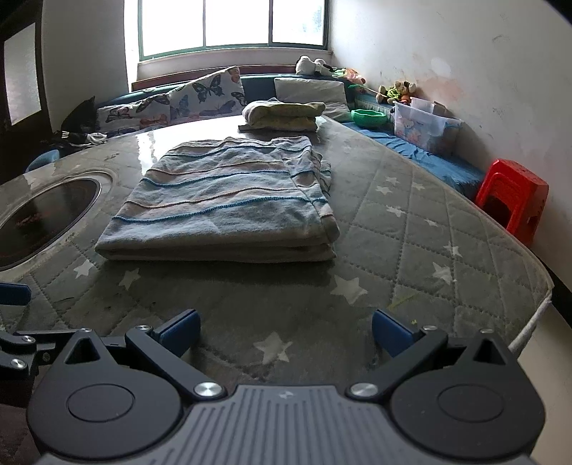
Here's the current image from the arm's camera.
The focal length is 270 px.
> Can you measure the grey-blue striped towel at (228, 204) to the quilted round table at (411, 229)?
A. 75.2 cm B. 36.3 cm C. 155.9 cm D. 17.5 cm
D
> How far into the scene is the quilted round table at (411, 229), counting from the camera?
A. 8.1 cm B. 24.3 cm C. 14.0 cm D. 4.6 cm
B
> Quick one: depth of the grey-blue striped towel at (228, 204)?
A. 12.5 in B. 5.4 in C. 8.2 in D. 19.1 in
C
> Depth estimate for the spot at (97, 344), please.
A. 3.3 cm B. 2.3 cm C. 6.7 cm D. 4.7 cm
C
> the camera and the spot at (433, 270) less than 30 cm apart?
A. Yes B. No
A
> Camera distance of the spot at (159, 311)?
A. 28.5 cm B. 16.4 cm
B
